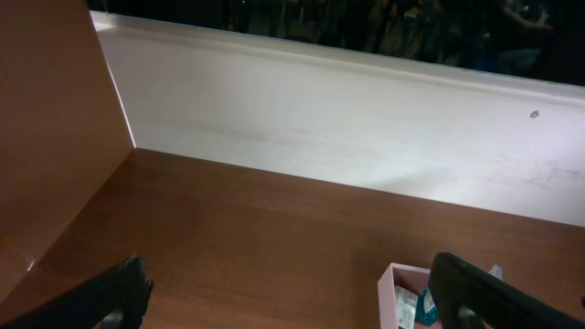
**Question:** Distance of the spot at pixel (x=452, y=20) from camera < 410 millimetres?
**Answer:** No.

**Question:** Looking at this photo, what's the depth of the spot at pixel (x=540, y=266)?
**Answer:** 764 millimetres.

**Question:** Checking: how far is the spot at pixel (x=316, y=154) from my camera right now?
**Answer:** 860 millimetres.

**Question:** I'd like the distance from the camera to the spot at pixel (x=342, y=38).
**Answer:** 700 millimetres.

